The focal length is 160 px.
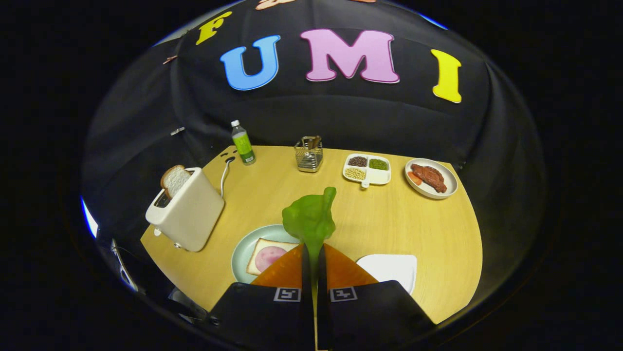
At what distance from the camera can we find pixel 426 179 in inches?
16.51

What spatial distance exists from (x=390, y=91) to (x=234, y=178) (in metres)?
0.742

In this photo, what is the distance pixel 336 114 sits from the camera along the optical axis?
0.611 meters

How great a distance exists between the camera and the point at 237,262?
0.274 meters

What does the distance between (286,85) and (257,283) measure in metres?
0.730

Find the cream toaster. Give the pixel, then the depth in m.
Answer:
(187, 209), 0.290 m

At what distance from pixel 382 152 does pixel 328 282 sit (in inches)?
28.07

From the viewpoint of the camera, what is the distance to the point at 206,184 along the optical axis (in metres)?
0.372

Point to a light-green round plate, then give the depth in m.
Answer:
(243, 248), 0.307 m

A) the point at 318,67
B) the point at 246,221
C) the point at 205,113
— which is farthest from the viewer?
the point at 205,113

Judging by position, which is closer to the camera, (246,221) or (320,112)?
(246,221)

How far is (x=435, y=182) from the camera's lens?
0.398 metres

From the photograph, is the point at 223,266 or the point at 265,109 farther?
the point at 265,109

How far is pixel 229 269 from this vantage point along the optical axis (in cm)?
29.0

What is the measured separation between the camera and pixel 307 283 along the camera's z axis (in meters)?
0.078

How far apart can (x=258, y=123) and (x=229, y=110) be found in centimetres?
21.1

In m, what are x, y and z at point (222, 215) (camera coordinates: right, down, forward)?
(-0.298, 0.123, 0.437)

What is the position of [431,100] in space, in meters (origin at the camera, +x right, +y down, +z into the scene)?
(0.480, -0.389, 0.441)

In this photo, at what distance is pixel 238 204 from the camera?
0.471 m

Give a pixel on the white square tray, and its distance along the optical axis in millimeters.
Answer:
(394, 268), 253 millimeters
